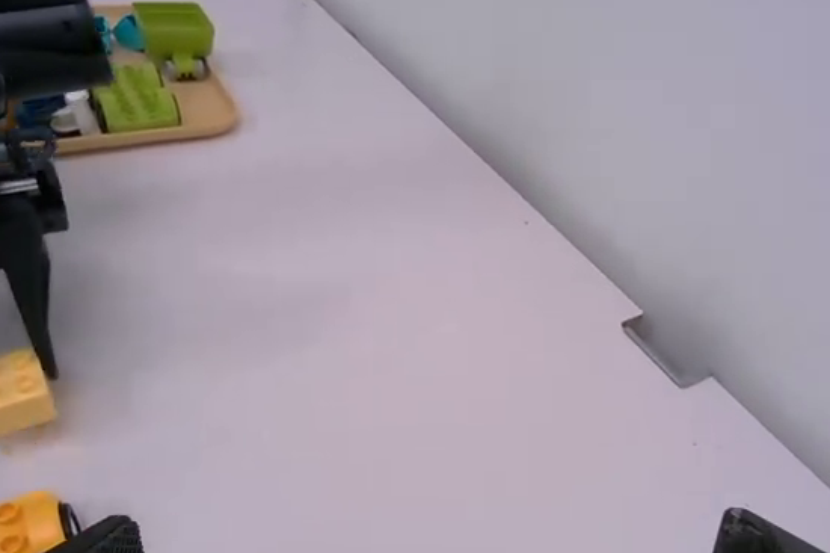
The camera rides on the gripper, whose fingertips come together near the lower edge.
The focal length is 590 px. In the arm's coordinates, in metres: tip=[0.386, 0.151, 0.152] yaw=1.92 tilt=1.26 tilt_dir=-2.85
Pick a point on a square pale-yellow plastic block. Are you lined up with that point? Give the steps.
Square pale-yellow plastic block: pixel (6, 389)
Where the gripper would land if it went straight down: below the picture
Offset right in the picture ≈ -0.173 m
Offset up in the picture ≈ 0.134 m
Picture right, in the arm's axes = (cos(yaw), sin(yaw)) = (cos(1.92), sin(1.92)) = (-0.342, 0.940)
Picture up, in the arm's axes = (-sin(yaw), cos(yaw)) = (-0.940, -0.342)
Move = offset right · picture right + offset up · picture up = -0.173 · (-0.342, 0.940) + 0.134 · (-0.940, -0.342) = (-0.067, -0.208) m
Goal = tip + move = (0.386, 0.151) + (-0.067, -0.208) = (0.319, -0.057) m
Length of the move = √((-0.067)² + (-0.208)²) = 0.219 m
Lined up (within 0.02 m)? 0.219 ≥ 0.02, so no
